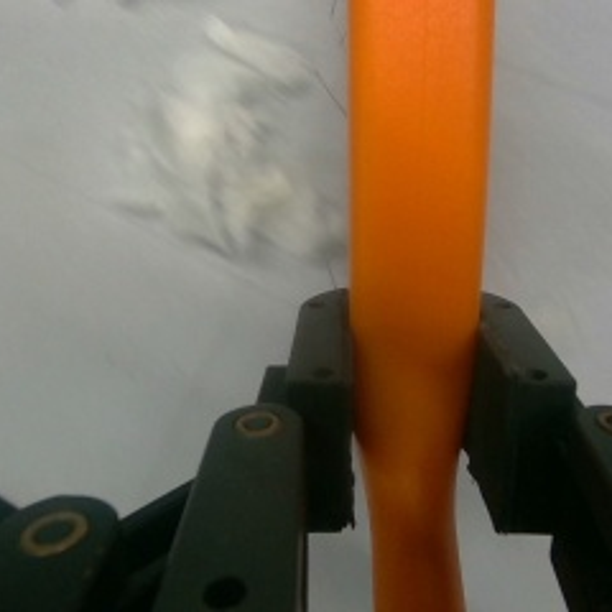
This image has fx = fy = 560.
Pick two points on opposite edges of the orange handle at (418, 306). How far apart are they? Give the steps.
Real size ≈ 2.0 cm
Edges: (353, 306), (478, 306)
Size in the image = 478 - 353 = 125 px
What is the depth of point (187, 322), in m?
0.179
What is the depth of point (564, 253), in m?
0.156
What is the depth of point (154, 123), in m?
0.180
